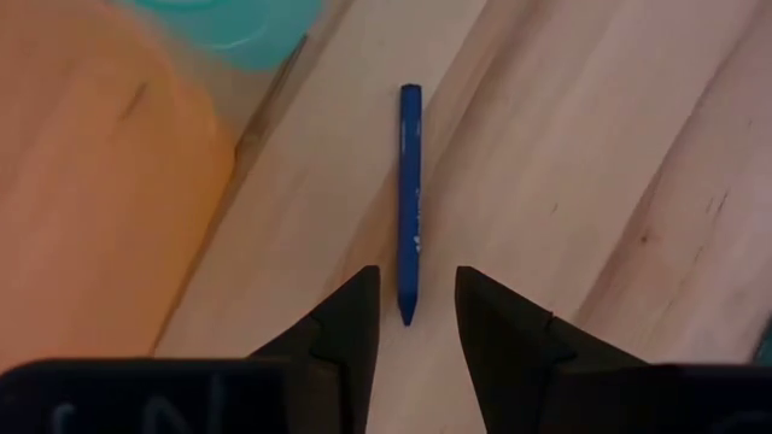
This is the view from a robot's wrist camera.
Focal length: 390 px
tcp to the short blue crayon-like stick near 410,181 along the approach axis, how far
around 4.0 cm
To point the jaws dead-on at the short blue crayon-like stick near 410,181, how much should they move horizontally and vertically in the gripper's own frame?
left: 0.2 cm, then up: 2.1 cm
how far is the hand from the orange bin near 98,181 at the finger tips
around 11.8 cm
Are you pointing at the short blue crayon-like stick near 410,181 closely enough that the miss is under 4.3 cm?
yes
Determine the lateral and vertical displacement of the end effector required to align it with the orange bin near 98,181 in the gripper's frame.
left: 11.1 cm, then up: 2.2 cm
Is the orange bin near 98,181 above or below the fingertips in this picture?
above
